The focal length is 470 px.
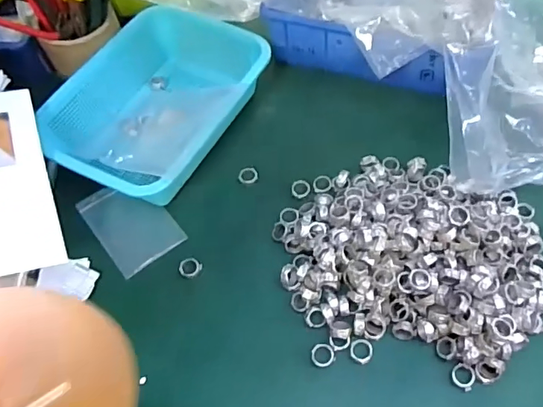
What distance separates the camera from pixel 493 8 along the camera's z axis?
568mm

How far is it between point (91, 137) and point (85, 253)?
0.142 meters

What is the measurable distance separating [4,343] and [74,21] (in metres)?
0.555

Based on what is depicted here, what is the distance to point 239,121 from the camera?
63.3 cm

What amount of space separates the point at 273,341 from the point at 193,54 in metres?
0.409

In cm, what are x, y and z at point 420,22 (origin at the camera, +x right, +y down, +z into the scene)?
(18.1, -21.9, 57.4)

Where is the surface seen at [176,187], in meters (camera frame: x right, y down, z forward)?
(-0.113, -0.018, 0.584)

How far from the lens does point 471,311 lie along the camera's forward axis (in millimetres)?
431

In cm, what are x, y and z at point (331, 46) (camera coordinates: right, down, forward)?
(8.0, -20.5, 63.0)

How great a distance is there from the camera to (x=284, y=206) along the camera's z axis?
561mm

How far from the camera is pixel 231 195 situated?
577 millimetres

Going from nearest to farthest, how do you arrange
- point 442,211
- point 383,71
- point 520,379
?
point 520,379 < point 442,211 < point 383,71

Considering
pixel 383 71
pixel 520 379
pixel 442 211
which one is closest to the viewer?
pixel 520 379

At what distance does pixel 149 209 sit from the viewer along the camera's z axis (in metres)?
0.577

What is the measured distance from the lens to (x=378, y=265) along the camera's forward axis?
1.538 feet

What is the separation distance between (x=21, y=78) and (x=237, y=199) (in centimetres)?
34.5

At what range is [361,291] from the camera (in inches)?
18.37

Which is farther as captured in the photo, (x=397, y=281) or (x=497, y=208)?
(x=497, y=208)

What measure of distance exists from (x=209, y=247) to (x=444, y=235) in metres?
0.261

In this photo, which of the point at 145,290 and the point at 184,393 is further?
the point at 145,290

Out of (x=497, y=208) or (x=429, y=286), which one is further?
(x=497, y=208)

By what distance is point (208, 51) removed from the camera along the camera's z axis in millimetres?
665

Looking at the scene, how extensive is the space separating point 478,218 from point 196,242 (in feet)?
1.025
